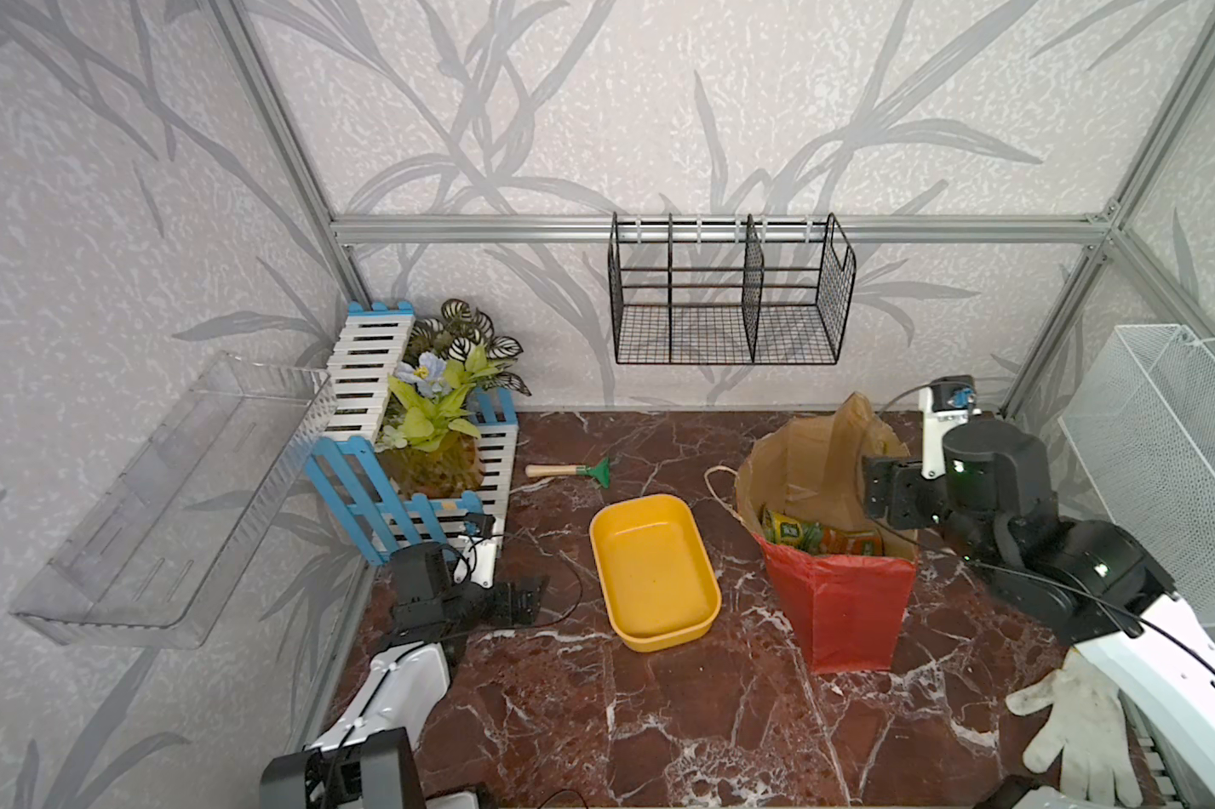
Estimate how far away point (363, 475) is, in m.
0.850
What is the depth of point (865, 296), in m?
1.085
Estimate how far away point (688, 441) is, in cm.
119.0
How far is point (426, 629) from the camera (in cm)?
66.2
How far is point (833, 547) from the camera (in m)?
0.987
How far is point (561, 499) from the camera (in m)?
1.103
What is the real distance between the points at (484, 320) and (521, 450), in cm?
27.0
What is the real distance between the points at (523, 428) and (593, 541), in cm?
35.1
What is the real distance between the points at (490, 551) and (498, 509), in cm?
27.8
